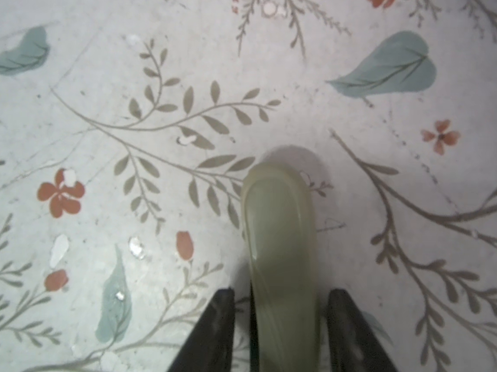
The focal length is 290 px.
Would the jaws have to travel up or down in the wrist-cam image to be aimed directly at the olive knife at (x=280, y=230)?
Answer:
In the picture, up.
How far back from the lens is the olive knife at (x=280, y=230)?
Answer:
Around 9.8 cm.
